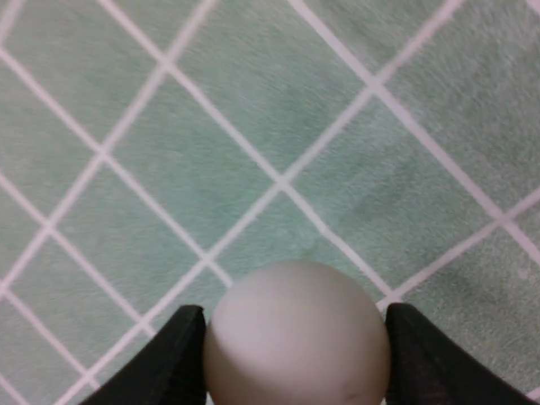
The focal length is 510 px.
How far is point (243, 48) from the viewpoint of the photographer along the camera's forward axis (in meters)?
0.131

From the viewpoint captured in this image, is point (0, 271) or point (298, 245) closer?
point (298, 245)

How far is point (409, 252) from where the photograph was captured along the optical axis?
135mm

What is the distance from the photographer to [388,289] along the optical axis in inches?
5.50

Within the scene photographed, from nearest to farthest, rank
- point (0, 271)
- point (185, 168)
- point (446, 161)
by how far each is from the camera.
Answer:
point (446, 161), point (185, 168), point (0, 271)

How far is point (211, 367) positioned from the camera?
0.331 feet

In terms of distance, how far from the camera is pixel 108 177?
154mm

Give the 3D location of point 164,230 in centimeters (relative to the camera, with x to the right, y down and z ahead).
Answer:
(-3.2, 0.9, 15.4)

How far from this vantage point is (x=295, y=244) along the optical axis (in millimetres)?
144

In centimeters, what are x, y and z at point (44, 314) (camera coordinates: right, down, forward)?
(-7.8, 3.9, 17.8)

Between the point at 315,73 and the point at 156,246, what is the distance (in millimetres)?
71

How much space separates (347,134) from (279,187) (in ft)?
0.078

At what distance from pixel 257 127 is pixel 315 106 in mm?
17

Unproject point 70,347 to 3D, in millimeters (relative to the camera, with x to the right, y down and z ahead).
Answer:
(-70, 51, 179)

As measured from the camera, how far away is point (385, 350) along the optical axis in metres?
0.104

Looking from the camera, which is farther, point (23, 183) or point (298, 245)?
point (23, 183)

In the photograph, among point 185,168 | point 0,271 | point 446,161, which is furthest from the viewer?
point 0,271

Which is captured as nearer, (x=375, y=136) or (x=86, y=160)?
(x=375, y=136)

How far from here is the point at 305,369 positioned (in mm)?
96

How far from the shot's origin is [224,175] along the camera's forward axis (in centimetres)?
14.3

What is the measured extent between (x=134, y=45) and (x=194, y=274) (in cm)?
6.8

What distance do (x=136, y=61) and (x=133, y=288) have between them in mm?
70

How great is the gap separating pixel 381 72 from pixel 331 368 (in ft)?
0.230
